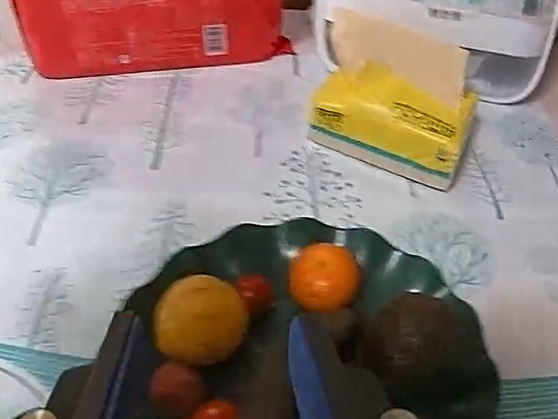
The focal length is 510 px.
Tell me the width of the yellow tissue box located at 368,114 in the real world. Report lengths in millimetres.
77 millimeters

Work out how far the yellow tissue box located at 368,114 is from the camera's viewpoint. Report lengths in millimetres.
397 millimeters

